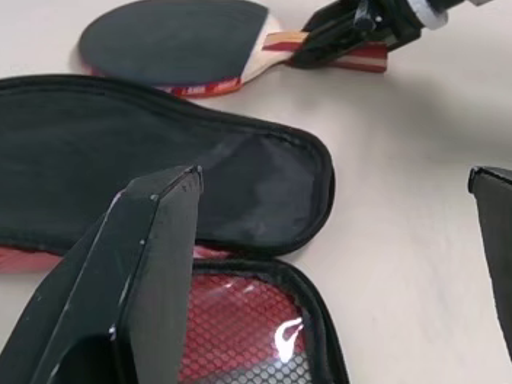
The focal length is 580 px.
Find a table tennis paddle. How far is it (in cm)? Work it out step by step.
Pixel: (182, 45)
Edges: (79, 46), (298, 46)
Size in the image = 298 - 79 = 219 px
True size: about 17.4 cm
Depth = focal length * true size / size in the image = 580 * 17.4 / 219 = 46.1 cm
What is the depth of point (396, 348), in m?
0.249
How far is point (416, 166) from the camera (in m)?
0.352
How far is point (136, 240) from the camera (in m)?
0.070
